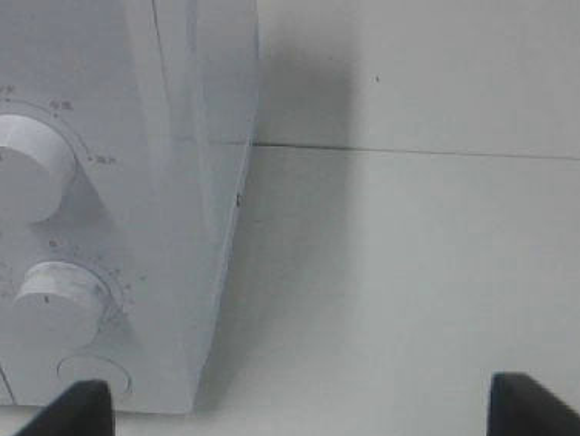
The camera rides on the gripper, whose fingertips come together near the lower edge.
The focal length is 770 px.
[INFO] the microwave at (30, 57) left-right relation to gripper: left
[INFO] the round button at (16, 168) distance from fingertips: 18.3 cm
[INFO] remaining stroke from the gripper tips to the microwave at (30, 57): 15.8 cm
